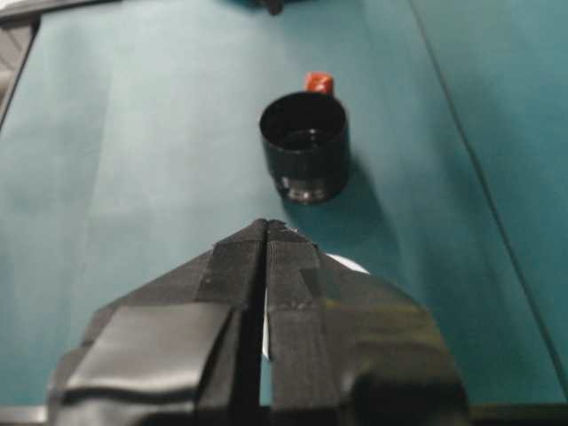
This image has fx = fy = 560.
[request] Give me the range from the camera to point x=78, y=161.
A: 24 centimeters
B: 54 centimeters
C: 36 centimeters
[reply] B
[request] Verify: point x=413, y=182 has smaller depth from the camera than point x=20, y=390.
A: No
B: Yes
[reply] A
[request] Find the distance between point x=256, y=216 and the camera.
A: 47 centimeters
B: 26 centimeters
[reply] A
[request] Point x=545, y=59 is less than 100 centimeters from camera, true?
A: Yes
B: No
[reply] A
